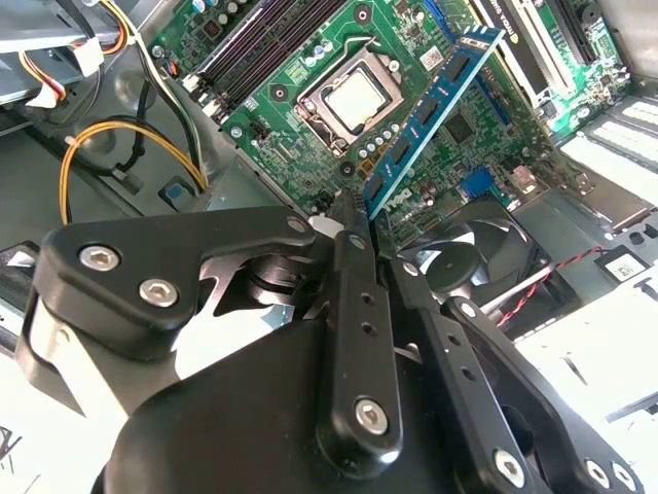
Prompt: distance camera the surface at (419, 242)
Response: around 292 millimetres

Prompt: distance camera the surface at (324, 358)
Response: around 79 millimetres

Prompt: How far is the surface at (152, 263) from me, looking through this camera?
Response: around 79 millimetres

